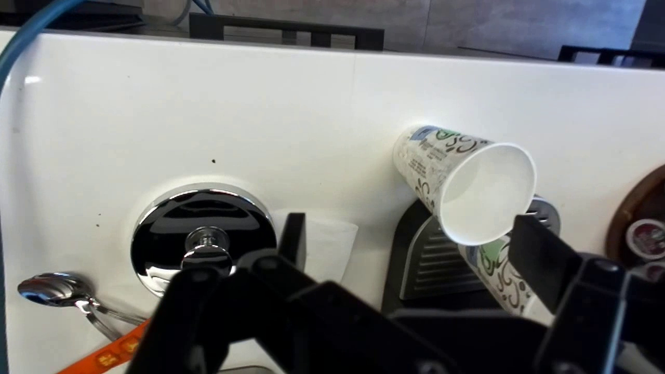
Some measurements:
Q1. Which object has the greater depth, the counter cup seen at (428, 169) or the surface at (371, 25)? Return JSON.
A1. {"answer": "surface at (371, 25)"}

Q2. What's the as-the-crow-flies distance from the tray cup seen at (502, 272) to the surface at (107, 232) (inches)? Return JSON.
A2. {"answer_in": 13.7}

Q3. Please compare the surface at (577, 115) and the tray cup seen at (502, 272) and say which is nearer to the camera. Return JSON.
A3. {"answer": "tray cup seen at (502, 272)"}

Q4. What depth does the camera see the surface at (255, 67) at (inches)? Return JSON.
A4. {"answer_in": 12.5}

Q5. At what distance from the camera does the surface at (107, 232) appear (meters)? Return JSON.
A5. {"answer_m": 0.334}

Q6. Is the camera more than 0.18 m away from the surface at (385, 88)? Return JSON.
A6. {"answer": true}

